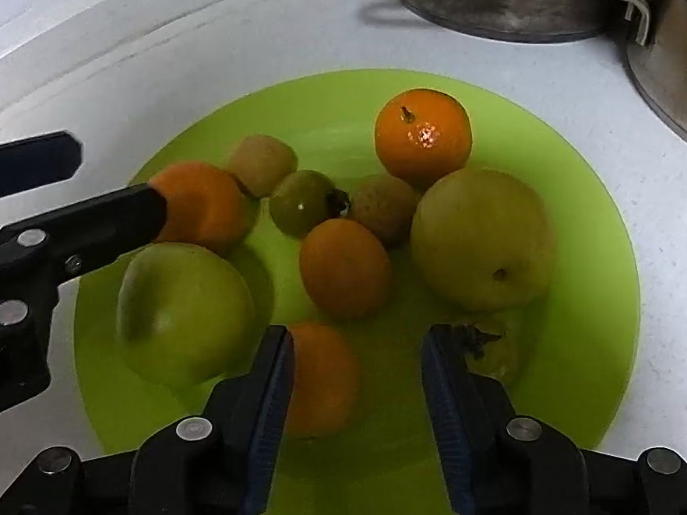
**open gripper how much for the apple at column 482, row 237, in metres? A rough figure will do.**
Somewhere near 0.05 metres.

